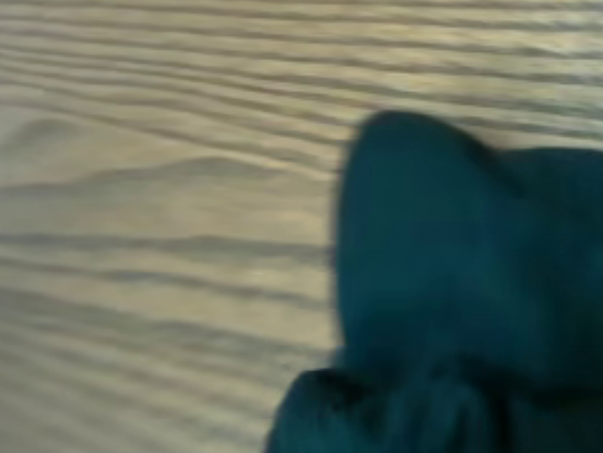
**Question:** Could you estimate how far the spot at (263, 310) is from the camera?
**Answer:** ~16.6 centimeters

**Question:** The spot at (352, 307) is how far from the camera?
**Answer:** ~14.7 centimeters

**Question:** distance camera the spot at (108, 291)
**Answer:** ~20.7 centimeters

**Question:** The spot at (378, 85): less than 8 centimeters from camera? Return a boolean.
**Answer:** false

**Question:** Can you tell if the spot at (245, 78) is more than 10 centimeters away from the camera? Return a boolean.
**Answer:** true

